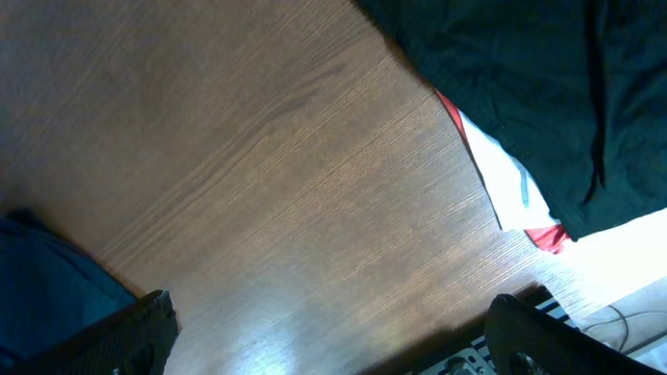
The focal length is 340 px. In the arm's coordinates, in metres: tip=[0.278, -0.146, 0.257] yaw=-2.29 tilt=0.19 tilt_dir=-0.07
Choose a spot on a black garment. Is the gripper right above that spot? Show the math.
Black garment: pixel (547, 68)
Going straight down, the gripper lands at: (362, 149)
Error right in the picture ≈ 0.159 m
Error up in the picture ≈ 0.079 m
Picture right, in the arm's axes = (cos(yaw), sin(yaw)) = (cos(-2.29), sin(-2.29)) = (-0.659, -0.752)
Picture up, in the arm's axes = (-sin(yaw), cos(yaw)) = (0.752, -0.659)
Move = error right × picture right + error up × picture up = 0.159 × (-0.659, -0.752) + 0.079 × (0.752, -0.659) = (-0.045, -0.172) m
Goal = tip + move = (0.278, -0.146) + (-0.045, -0.172) = (0.233, -0.318) m
Length of the move = √((-0.045)² + (-0.172)²) = 0.178 m
Lined up (within 0.02 m)? 0.178 ≥ 0.02, so no
